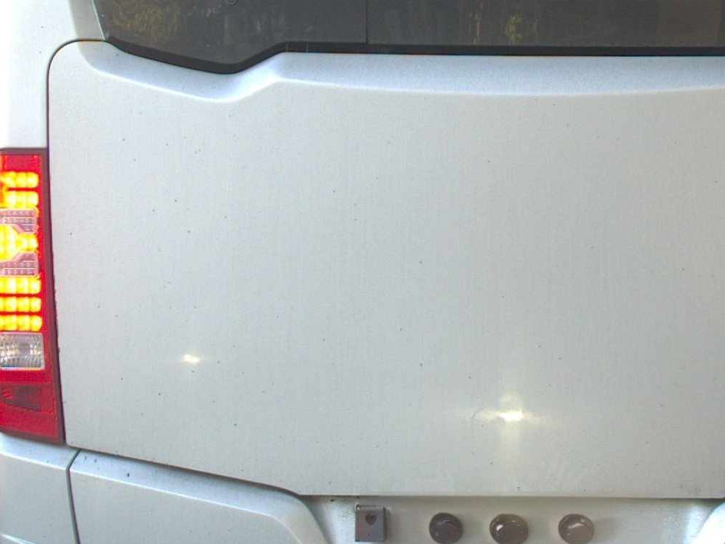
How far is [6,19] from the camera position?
569 cm

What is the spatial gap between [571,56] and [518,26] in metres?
0.14

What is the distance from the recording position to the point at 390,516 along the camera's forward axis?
5739 millimetres

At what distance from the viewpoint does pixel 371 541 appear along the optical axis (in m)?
5.73

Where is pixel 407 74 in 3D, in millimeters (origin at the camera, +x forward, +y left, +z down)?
(5720, -104, -451)

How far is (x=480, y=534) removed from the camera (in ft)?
18.7

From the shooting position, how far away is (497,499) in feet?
18.7

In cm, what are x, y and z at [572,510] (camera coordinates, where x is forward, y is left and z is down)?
(570, -48, 54)

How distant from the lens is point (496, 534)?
5.68m

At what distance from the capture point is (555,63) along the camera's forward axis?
566cm

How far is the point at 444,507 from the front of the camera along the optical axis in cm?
572

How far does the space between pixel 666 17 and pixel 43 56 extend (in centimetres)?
144

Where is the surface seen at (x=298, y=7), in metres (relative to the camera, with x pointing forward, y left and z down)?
(5.68, 0.15, -0.60)

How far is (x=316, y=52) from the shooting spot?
223 inches

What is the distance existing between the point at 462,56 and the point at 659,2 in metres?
0.48

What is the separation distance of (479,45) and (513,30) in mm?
90

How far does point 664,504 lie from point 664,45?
1.04 meters

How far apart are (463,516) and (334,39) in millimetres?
1126
